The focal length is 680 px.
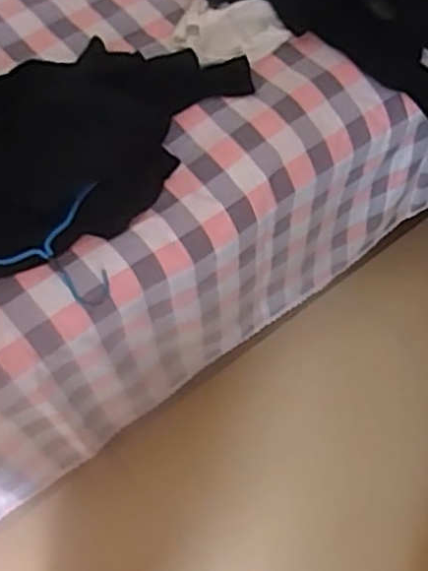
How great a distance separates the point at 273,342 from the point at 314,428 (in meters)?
0.221

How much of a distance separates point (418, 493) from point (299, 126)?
2.846 feet

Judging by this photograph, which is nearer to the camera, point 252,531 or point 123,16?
point 123,16

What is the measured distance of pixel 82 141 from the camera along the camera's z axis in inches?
36.32

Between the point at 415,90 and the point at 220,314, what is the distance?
0.461 meters

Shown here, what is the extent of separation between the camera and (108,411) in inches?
42.74

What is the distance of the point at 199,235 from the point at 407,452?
0.835 meters

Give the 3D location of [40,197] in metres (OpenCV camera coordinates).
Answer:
(-0.207, -0.103, 0.884)

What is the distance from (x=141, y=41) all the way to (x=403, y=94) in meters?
0.402

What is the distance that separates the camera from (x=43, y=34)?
42.93 inches

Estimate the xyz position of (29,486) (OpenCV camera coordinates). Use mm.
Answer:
(-288, 321, 1082)

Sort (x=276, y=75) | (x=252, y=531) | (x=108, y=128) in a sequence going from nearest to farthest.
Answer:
(x=108, y=128), (x=276, y=75), (x=252, y=531)

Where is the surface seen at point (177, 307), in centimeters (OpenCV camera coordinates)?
(-4.8, 3.5, 98.3)

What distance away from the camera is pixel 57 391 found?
93.3 centimetres

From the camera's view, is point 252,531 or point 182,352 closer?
point 182,352

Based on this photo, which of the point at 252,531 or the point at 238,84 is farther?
the point at 252,531

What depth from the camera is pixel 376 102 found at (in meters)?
1.021

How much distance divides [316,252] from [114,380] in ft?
1.410

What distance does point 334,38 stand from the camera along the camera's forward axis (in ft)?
3.505

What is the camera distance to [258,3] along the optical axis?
3.522 ft

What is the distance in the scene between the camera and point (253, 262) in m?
1.038

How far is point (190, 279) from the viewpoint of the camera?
3.066ft

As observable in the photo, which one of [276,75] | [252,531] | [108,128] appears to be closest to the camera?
[108,128]
